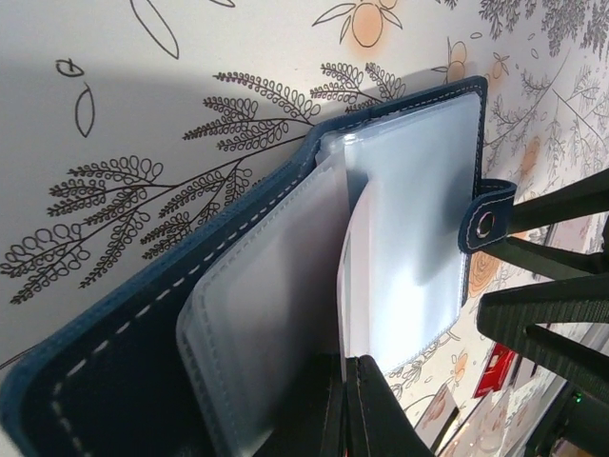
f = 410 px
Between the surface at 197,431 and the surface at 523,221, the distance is 14 centimeters.
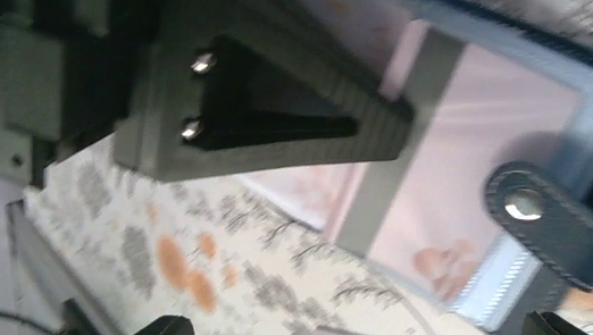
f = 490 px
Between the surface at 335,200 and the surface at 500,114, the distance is 7 centimeters.
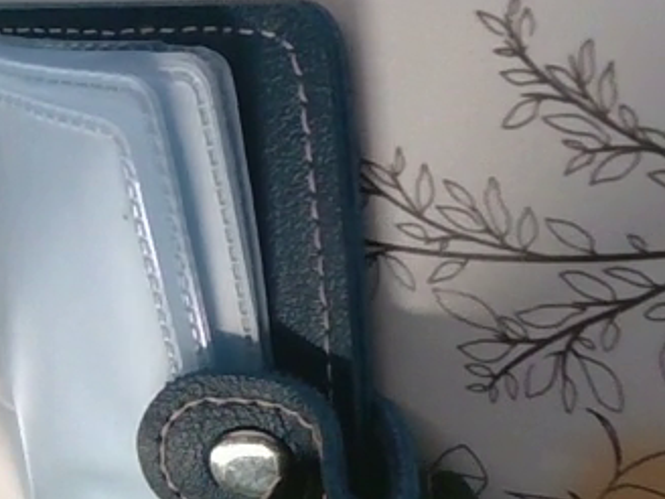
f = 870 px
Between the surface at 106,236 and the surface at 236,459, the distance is 3 centimeters.
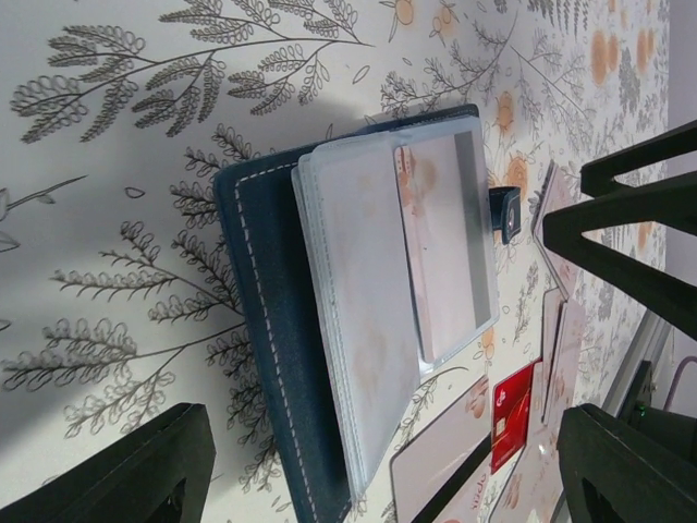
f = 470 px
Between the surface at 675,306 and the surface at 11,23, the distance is 20 centimeters.
